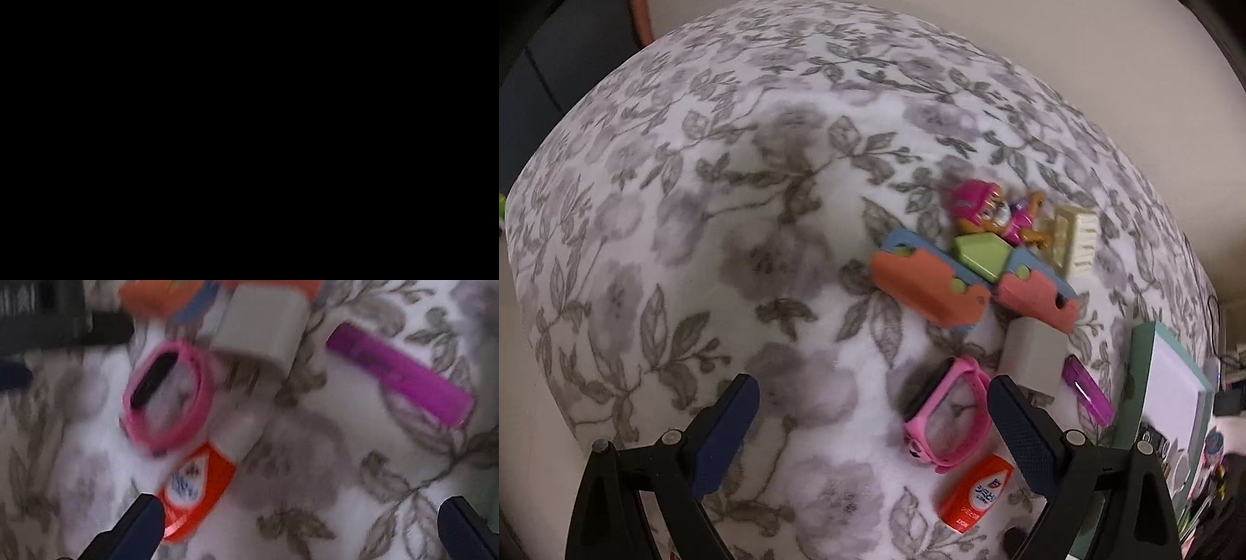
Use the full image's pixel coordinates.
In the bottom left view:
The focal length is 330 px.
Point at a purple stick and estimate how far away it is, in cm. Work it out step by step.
Pixel: (399, 374)
Edges: (389, 391), (412, 357)
Span in pixels = √((412 − 389)² + (391 − 357)²) = 41 px
Real span ≈ 2.1 cm
Distance from the camera = focal length × real span ÷ span in pixels = 330 × 2.1 ÷ 41 = 16.9 cm
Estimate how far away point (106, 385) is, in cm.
19.7
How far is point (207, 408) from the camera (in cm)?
17.3
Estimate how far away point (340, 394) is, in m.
0.17
